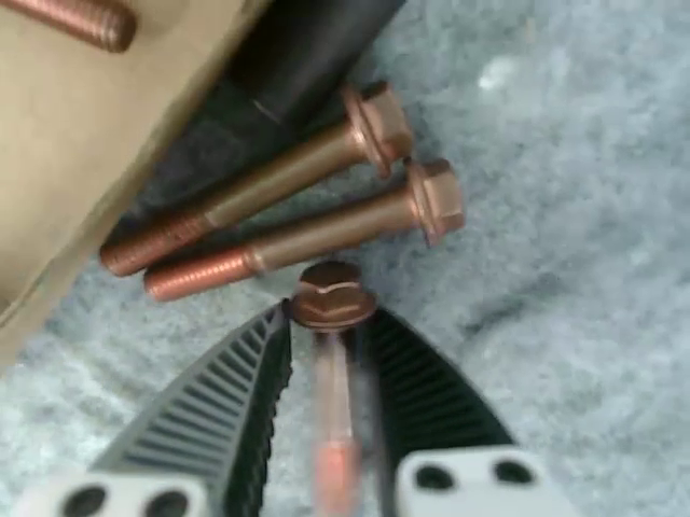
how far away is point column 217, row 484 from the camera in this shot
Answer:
Around 0.075m
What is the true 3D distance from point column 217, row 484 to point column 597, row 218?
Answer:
Around 0.101m
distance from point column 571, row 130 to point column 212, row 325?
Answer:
Around 0.103m
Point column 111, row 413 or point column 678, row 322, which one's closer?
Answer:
Point column 678, row 322
